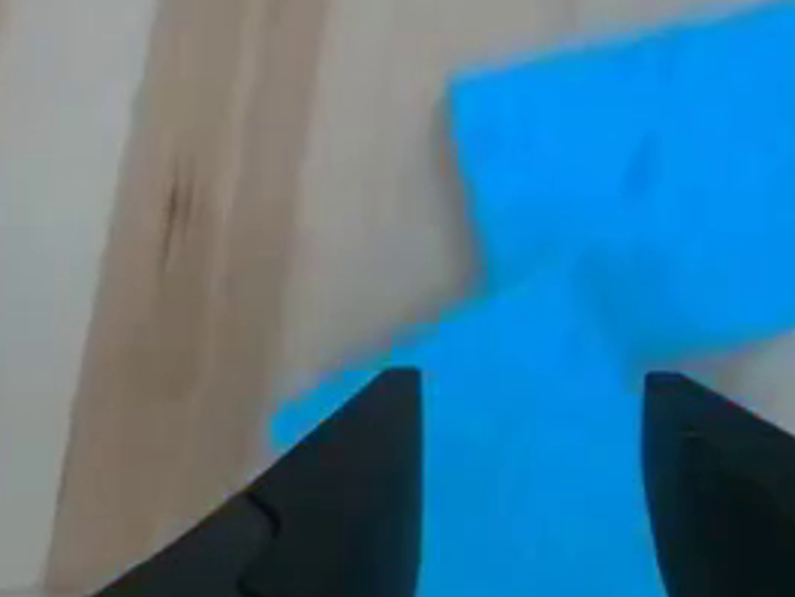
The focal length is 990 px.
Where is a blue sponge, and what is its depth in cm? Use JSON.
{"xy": [763, 152], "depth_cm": 21.8}
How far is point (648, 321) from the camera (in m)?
0.218
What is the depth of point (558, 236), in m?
0.220
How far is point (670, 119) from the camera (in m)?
0.220
